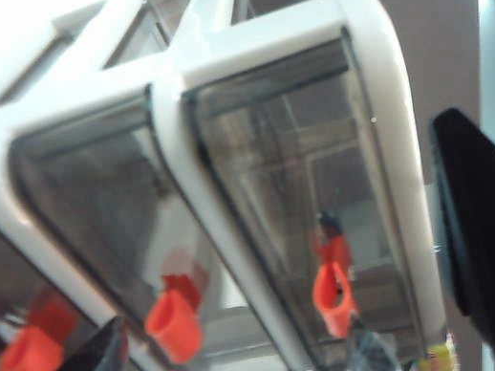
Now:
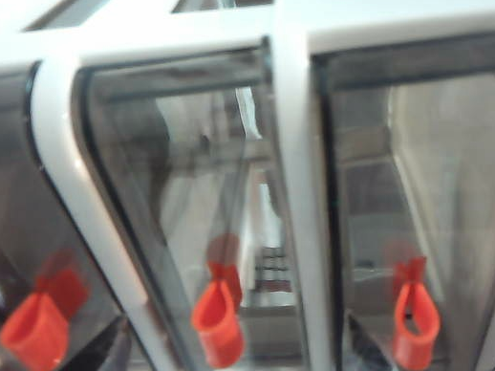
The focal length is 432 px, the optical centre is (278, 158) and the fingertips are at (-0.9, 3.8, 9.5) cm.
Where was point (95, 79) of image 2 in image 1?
[25, 146]
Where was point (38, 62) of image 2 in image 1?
out of view
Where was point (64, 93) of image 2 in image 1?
out of view
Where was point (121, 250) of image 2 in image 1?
[80, 279]
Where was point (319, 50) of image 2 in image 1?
[189, 87]
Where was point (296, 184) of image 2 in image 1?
[195, 198]
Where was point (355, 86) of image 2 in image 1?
[222, 111]
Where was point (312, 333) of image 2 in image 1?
[267, 323]
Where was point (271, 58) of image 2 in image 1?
[151, 103]
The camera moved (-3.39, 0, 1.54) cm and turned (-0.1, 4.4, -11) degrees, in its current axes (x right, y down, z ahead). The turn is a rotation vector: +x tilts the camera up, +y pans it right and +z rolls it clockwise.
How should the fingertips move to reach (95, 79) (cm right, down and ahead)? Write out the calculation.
Same point in image 1: (25, 146)
Lens distortion: small
Without the rotation = (25, 146) rotated by (0.1, -4.4, 11) degrees = (-14, 91)
Shift in x = -14 - 95 = -109 px
Pixels from centre = -14 - 278 = -292 px
Depth = (focal length · move right - pixels from centre · move ahead) / shift = (432 · (-3.39) - (-292) · 1.54) / (-109) = (-1464.48 - (-449.68)) / (-109) = -1014.8 / (-109) = 9.3 cm
Right of the camera = (x - centre x) · depth / focal length = (95 - 278) · 9.3 / 432 = -3.9 cm
Down from the camera = (y - centre y) · depth / focal length = (79 - 158) · 9.3 / 432 = -1.7 cm
From the fingertips = (right, down, depth) - fingertips = (-3.9, -1.7, 9.3) - (-0.9, 3.8, 9.5) = (-3.0, -5.5, -0.2) cm
Between the fingers? no
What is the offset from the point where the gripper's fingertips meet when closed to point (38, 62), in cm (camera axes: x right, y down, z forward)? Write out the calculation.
Same point in image 1: out of view, so can't triangulate
Depth ≈ 9.2 cm
Right of the camera = (x - centre x) · depth / focal length = (38 - 278) · 9.2 / 432 = -5.1 cm
Down from the camera = (y - centre y) · depth / focal length = (62 - 158) · 9.2 / 432 = -2.0 cm
From the fingertips = (right, down, depth) - fingertips = (-5.1, -2.0, 9.2) - (-0.9, 3.8, 9.5) = (-4.2, -5.8, -0.3) cm
Between the fingers? no
